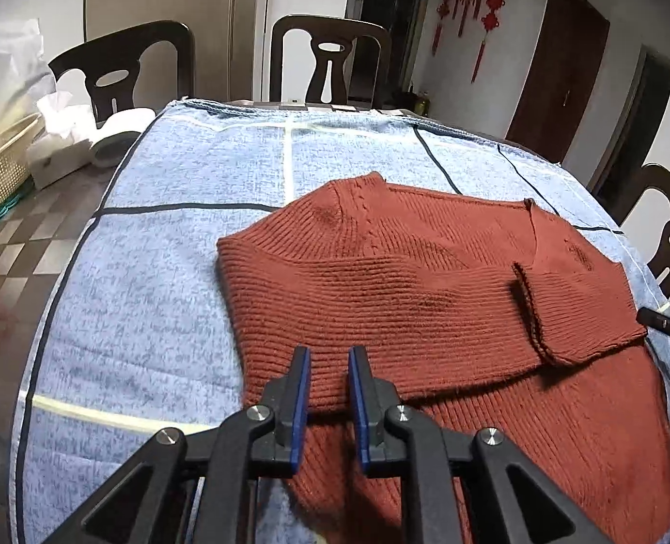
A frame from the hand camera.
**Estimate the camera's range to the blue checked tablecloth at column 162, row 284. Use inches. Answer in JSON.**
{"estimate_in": 6}

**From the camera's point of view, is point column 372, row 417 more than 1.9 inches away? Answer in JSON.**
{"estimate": true}

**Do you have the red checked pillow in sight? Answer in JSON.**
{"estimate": false}

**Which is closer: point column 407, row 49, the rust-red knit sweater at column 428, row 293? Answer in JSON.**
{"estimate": "rust-red knit sweater at column 428, row 293"}

